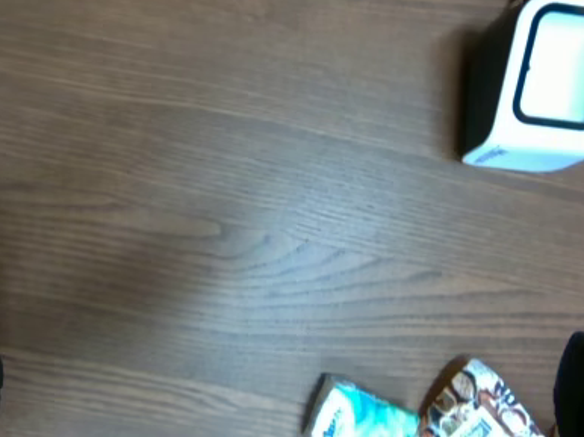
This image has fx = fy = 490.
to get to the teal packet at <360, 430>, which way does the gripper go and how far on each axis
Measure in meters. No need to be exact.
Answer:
Right: 0.08 meters; down: 0.25 meters; forward: 0.18 meters
